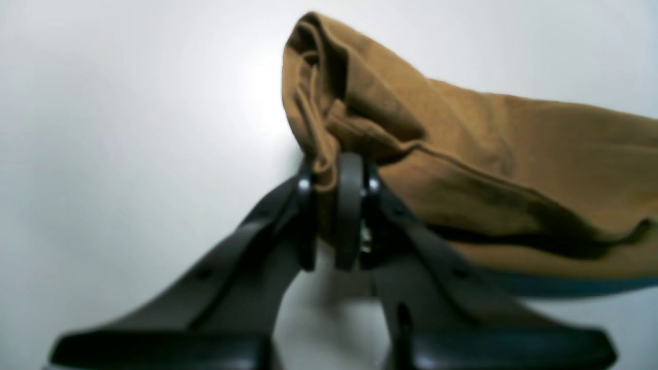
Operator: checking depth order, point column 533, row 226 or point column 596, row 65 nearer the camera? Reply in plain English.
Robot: The nearer one is point column 533, row 226.
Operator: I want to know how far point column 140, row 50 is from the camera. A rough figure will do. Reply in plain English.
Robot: Its depth is about 181 millimeters.
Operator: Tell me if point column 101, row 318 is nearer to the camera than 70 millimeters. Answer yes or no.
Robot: no
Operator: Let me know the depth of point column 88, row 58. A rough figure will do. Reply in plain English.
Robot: I'd say 179 millimeters.
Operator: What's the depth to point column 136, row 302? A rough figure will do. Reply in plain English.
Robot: Maybe 160 millimeters.
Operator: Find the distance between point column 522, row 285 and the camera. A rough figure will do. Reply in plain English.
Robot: It's roughly 165 millimeters from the lens.
